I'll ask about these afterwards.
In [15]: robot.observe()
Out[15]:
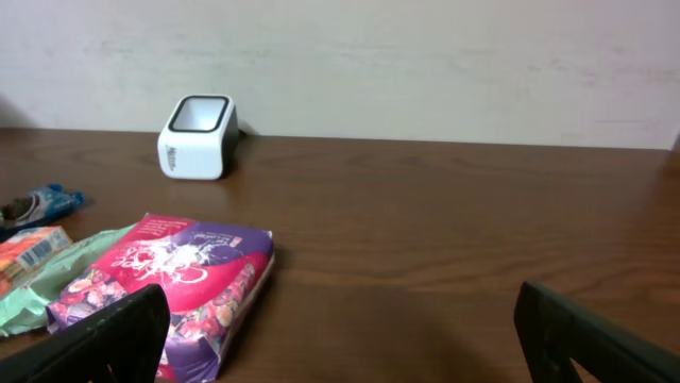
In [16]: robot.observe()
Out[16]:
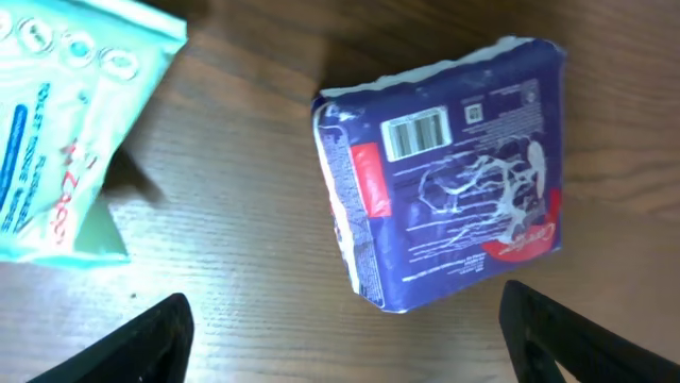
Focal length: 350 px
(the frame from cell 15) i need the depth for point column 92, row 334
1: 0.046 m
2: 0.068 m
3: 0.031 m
2
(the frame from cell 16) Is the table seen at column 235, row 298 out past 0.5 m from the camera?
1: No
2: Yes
1
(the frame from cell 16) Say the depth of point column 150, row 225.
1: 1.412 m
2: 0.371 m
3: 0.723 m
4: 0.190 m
4
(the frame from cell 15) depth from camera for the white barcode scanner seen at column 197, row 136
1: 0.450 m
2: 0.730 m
1
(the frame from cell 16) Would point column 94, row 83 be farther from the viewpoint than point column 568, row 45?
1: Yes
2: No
2
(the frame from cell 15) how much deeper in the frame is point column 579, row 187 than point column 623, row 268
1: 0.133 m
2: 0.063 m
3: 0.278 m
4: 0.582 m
1
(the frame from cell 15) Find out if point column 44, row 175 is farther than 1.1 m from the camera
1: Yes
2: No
2
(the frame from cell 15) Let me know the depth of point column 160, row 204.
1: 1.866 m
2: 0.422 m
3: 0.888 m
2
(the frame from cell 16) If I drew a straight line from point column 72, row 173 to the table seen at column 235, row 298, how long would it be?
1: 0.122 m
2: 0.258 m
1
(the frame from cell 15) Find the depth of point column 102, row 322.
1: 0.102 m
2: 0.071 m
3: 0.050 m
2
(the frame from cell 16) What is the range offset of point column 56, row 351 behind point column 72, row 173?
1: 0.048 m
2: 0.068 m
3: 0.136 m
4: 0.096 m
2
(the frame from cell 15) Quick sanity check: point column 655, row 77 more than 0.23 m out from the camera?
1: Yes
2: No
1
